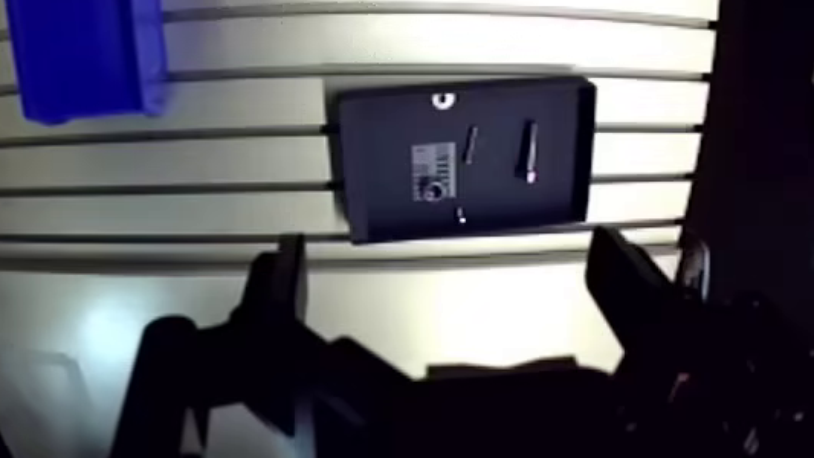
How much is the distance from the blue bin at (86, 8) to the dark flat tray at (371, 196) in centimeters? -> 28.7 centimetres
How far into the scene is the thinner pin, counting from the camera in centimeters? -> 47.8 centimetres
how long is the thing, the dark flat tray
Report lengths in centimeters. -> 22.3 centimetres
